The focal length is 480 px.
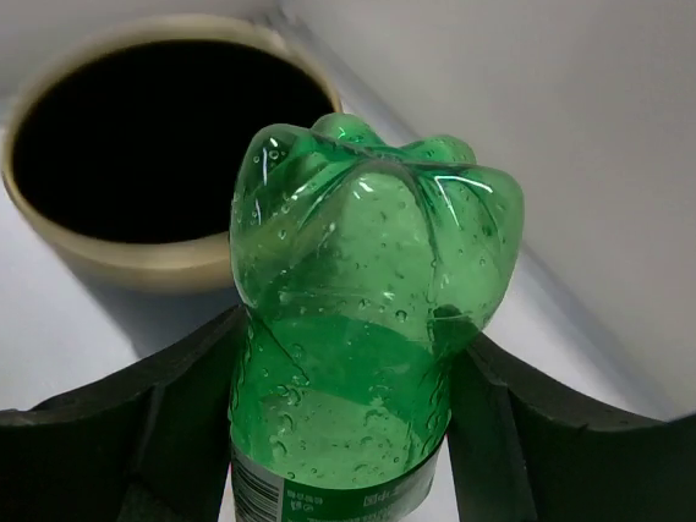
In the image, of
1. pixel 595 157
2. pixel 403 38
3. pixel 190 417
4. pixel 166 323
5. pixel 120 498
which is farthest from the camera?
pixel 403 38

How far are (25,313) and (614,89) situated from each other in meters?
0.624

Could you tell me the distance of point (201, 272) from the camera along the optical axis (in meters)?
0.267

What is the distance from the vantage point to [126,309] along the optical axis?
0.541m

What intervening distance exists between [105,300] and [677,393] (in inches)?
24.16

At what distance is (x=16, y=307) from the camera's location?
1.746 ft

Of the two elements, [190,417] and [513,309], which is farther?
[513,309]

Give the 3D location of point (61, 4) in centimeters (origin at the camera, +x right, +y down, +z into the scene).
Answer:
(-39.4, -35.3, 66.0)

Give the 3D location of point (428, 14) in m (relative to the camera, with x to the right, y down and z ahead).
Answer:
(0.093, -0.283, 0.541)

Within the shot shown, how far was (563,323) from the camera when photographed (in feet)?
1.842

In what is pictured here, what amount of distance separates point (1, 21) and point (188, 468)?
781mm

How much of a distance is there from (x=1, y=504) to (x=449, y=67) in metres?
0.581

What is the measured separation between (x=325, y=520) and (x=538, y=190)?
47.7cm

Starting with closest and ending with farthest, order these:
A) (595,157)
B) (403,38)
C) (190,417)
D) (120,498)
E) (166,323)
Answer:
(120,498) < (190,417) < (595,157) < (166,323) < (403,38)

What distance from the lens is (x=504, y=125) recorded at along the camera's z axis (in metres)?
0.516

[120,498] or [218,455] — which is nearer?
[120,498]

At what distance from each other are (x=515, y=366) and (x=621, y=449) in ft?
0.171

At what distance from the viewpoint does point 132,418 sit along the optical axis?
0.072 m

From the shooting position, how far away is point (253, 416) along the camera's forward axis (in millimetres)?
105

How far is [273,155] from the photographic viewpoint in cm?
10.1

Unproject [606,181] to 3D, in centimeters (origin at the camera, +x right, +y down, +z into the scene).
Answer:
(23.9, -7.4, 43.4)

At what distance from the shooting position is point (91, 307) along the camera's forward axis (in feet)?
1.770
